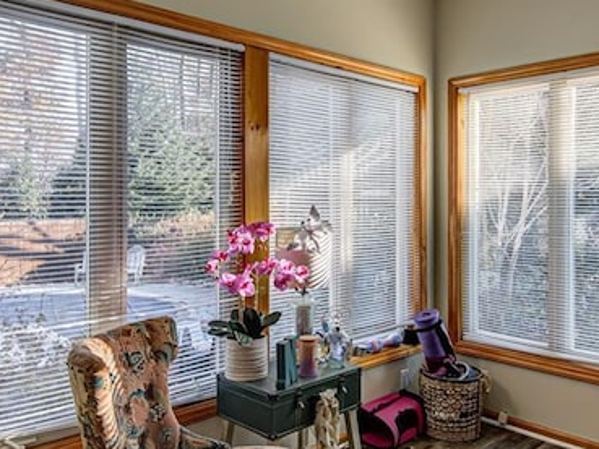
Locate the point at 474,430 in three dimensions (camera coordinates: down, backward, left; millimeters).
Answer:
(1263, -3463, -1080)

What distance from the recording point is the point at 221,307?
112 inches

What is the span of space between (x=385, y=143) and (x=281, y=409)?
196 cm

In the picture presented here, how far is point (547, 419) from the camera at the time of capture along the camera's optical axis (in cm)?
346

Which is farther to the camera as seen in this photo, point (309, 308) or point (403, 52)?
point (403, 52)

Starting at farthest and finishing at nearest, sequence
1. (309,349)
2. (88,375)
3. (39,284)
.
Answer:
(309,349) > (39,284) > (88,375)

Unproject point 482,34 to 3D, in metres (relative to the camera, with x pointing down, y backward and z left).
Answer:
(-1.29, -3.71, -1.24)

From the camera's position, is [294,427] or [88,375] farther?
[294,427]

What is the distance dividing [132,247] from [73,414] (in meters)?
0.71

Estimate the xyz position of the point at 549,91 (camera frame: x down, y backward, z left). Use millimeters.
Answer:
(-833, -3426, -1565)

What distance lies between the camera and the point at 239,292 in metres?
2.51

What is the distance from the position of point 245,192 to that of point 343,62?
1081mm

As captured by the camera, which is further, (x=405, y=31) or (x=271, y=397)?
(x=405, y=31)

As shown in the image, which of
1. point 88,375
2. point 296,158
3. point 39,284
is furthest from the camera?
point 296,158

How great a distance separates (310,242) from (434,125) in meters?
1.73

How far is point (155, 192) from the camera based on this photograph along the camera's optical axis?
2565 mm

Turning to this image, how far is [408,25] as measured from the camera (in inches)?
149

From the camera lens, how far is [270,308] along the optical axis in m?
3.05

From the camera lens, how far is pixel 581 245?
3.33 meters

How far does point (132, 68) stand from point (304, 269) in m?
1.20

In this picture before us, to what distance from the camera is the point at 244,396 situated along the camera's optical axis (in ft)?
8.27

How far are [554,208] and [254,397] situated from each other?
219cm

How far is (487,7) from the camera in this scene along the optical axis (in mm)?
3678
